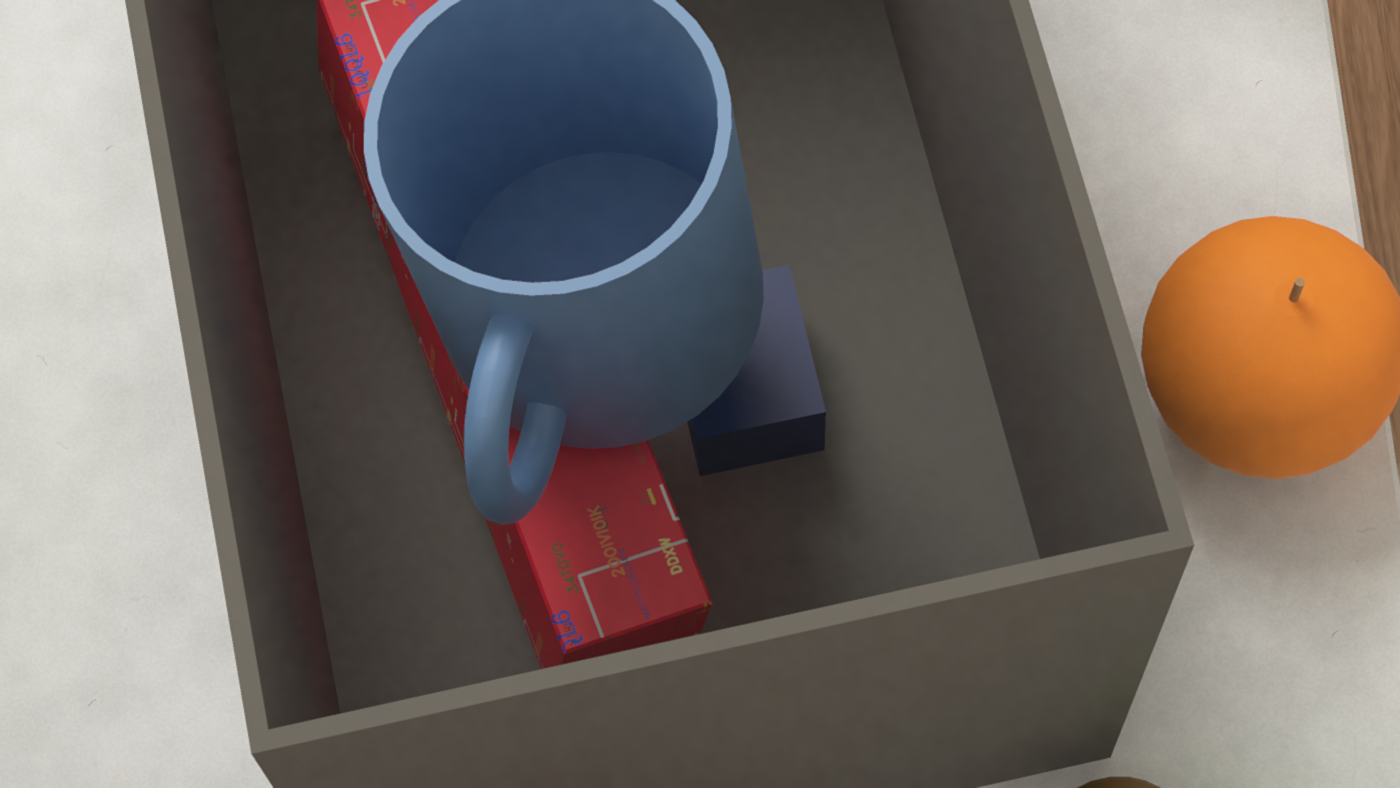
depth reading for the spot at pixel (575, 182): 74.7 cm
the spot at pixel (1013, 122) to the mug near (562, 195) dist: 12.6 cm
nearer of the spot at pixel (1061, 151) and the spot at pixel (366, 622): the spot at pixel (1061, 151)
the mug near (562, 195) depth value: 74.6 cm
